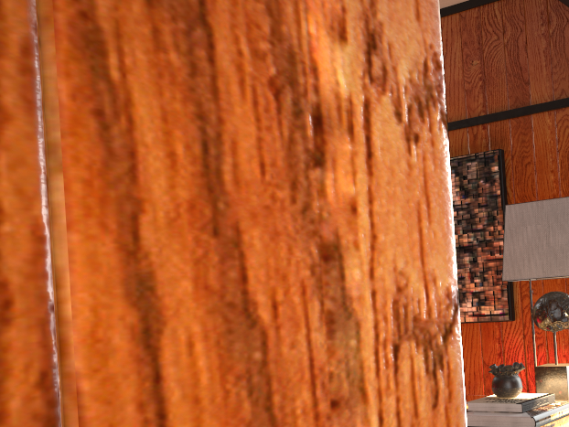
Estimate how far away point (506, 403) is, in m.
2.651
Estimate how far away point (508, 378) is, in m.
2.625
